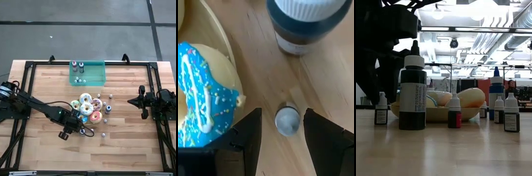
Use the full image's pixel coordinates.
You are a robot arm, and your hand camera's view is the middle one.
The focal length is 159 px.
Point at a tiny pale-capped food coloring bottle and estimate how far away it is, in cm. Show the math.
Pixel: (287, 120)
Edges: (274, 121), (300, 115)
Apparent size = sqrt((300 - 274)^2 + (121 - 115)^2) = 27 px
True size ≈ 1.7 cm
Depth = focal length * true size / apparent size = 159 * 1.7 / 27 = 10.0 cm
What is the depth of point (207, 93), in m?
0.089
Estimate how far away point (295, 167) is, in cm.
14.5
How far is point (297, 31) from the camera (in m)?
0.063
